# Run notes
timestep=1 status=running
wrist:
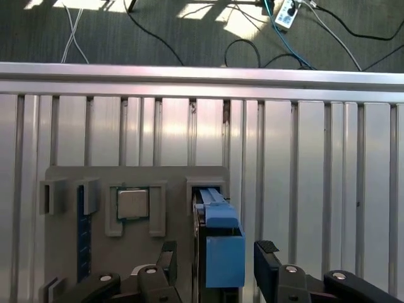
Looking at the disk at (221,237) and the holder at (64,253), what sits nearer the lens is the disk.
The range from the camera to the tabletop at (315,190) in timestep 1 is 12 in.
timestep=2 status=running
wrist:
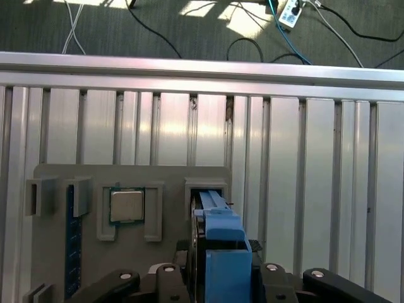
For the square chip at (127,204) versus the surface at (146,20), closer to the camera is the square chip at (127,204).
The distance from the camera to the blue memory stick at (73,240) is 10 in.
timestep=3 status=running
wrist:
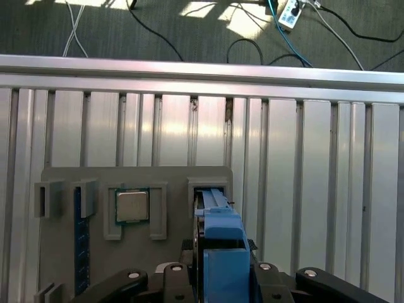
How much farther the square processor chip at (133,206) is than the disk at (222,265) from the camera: 6 in.
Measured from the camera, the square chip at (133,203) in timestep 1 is 11 in away.
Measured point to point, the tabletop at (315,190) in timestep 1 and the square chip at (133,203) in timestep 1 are 8 in apart.
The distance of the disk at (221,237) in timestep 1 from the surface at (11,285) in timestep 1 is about 12 in.
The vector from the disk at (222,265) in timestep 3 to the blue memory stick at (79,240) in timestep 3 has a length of 8 in.
